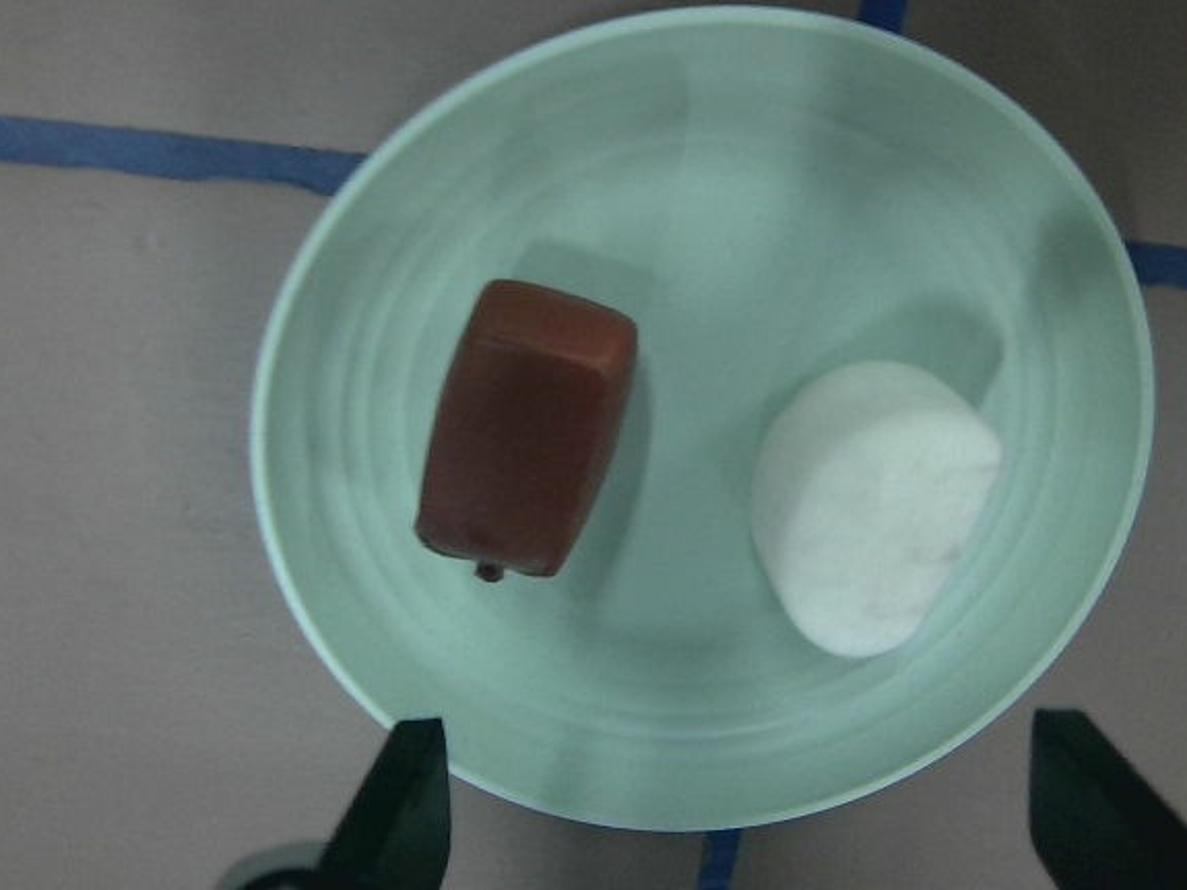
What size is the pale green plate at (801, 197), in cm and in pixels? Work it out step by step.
Real size ≈ 19.3 cm
Opposite edges: (254, 419), (1150, 419)
Apparent size = 1150 − 254 = 896 px
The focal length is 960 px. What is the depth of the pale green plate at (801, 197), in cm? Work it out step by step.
Depth = focal length × real size ÷ apparent size = 960 × 19.3 ÷ 896 = 20.7 cm
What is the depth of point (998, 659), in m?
0.239
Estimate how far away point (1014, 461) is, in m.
0.233
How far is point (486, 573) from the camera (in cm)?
21.0
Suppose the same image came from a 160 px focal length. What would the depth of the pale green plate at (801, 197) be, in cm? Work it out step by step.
Depth = focal length × real size ÷ apparent size = 160 × 19.3 ÷ 896 = 3.4 cm
